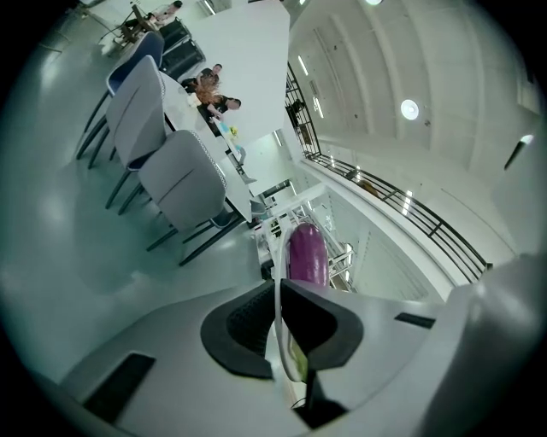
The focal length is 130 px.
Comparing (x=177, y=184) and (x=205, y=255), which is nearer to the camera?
(x=177, y=184)

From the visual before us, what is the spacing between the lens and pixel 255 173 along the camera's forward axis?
21.079ft

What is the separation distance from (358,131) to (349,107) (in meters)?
1.323

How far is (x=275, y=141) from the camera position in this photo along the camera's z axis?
5.674 metres

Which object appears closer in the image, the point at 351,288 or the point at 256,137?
the point at 256,137

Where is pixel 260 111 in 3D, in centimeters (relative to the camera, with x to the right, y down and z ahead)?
(-42.5, -292.0, 293.3)

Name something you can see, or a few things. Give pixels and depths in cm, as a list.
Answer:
- eggplant (307,252): 13.6 cm

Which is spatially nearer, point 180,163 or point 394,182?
point 180,163

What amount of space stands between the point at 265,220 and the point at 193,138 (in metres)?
3.360

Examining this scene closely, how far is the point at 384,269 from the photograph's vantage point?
2938 mm

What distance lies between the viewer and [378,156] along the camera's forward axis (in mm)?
4367

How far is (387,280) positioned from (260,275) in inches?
145.49

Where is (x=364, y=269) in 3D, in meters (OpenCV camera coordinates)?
(3.273, 1.901, 4.058)

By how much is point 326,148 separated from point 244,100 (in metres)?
5.686

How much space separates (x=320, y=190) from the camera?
369.4 cm

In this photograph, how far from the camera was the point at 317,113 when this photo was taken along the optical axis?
6305 mm

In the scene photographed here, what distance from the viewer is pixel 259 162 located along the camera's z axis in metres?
6.114

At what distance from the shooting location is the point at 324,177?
3930 millimetres
